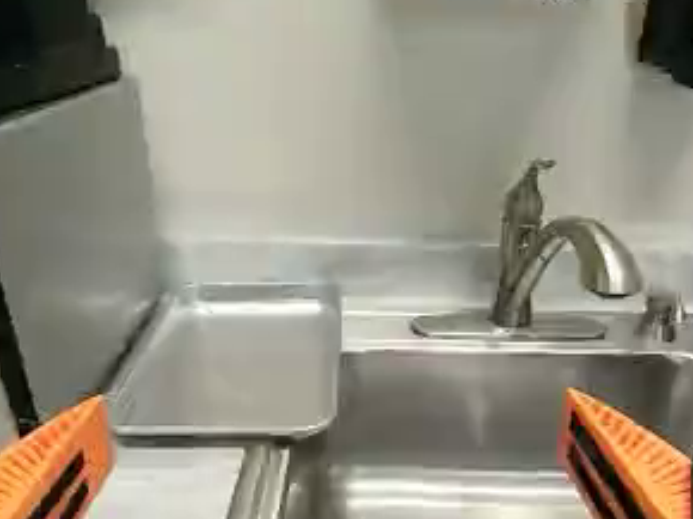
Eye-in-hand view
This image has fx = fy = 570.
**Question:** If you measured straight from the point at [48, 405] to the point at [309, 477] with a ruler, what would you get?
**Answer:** My estimate is 25.0 cm.

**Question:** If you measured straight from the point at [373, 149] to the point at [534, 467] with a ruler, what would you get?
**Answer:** My estimate is 48.3 cm.

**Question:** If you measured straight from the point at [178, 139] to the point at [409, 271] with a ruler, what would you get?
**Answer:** My estimate is 37.1 cm.

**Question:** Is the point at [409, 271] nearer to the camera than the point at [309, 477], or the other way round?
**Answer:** That's the point at [309, 477].

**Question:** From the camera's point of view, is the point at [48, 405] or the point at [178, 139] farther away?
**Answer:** Looks like the point at [178, 139].

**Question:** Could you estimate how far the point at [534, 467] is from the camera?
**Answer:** That's 77.1 cm.

